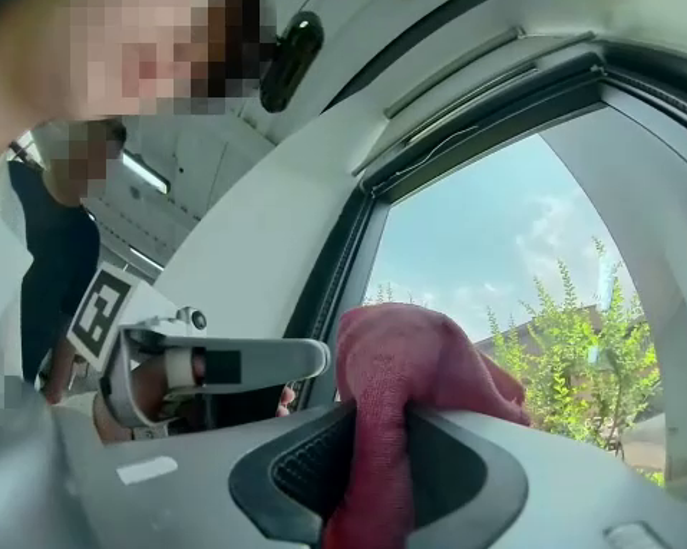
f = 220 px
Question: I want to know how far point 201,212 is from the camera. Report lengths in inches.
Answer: 110.9

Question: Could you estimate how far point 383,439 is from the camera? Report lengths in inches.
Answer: 3.2

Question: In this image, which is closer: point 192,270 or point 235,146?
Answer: point 192,270

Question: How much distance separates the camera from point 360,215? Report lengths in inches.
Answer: 23.0

